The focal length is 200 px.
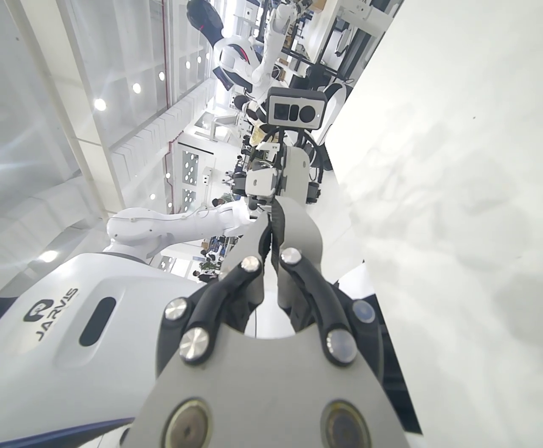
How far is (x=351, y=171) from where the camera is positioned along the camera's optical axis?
387 mm

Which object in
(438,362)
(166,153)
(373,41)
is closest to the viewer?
(438,362)

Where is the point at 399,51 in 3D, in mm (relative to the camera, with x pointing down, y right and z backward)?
(-284, 216, -335)

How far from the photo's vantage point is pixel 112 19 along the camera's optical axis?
3044 mm

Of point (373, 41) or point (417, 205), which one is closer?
point (417, 205)

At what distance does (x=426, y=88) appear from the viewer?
0.26 m

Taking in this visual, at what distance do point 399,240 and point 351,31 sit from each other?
2.83 m

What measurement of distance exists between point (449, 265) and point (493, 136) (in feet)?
0.41

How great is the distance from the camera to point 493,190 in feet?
0.55

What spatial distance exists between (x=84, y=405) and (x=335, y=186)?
1921 millimetres

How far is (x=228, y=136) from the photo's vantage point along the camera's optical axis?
534.2cm

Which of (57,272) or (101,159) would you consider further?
(101,159)

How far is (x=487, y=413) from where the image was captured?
13.4cm

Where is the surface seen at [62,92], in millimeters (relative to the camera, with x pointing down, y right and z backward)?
(-1787, -3155, -2744)

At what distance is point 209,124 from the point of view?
18.036ft

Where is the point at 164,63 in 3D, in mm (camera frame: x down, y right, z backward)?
(-3508, -2597, -4390)

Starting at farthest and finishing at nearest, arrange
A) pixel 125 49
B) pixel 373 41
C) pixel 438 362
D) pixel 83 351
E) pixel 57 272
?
pixel 125 49 → pixel 373 41 → pixel 57 272 → pixel 83 351 → pixel 438 362

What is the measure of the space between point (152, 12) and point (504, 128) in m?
5.86

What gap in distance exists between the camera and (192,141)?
530.7 cm

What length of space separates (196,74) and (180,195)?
340.3 centimetres

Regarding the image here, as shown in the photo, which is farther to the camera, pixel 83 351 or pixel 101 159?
pixel 101 159

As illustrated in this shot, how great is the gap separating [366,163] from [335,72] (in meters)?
2.55

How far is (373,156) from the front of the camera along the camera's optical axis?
33.0cm
